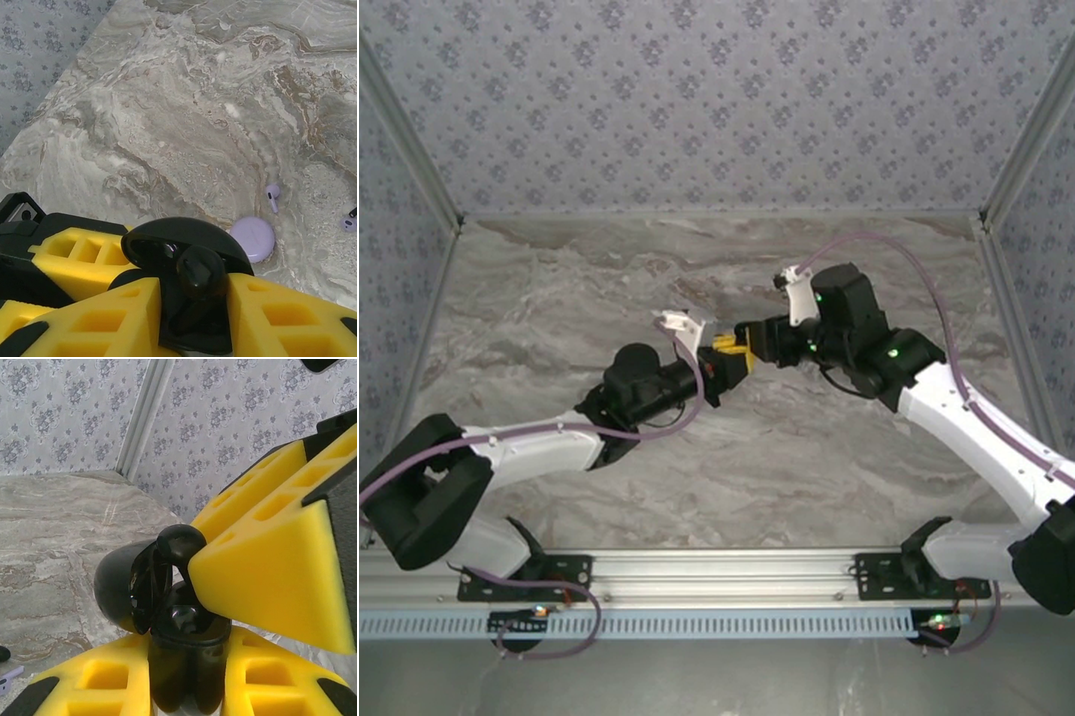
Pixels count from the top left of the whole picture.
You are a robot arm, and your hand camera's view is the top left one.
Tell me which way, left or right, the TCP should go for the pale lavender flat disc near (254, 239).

Right

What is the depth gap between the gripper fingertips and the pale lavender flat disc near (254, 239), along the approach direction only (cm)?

17.8 centimeters

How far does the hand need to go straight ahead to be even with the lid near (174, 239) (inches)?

0.2 inches

